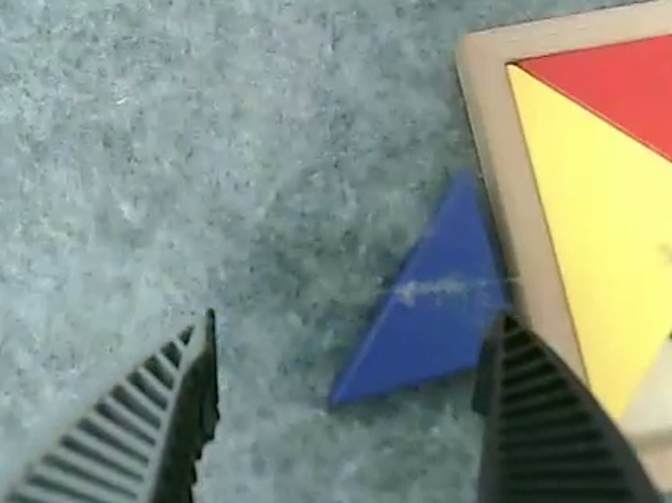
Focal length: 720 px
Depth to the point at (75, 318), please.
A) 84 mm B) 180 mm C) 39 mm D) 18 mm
B
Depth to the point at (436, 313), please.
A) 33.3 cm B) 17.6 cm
B
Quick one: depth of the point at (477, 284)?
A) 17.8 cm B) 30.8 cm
A
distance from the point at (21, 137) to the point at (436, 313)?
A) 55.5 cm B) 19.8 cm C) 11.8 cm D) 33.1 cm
C
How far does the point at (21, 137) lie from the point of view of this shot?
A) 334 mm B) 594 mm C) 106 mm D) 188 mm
D
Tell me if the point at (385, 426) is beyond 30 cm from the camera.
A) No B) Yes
A
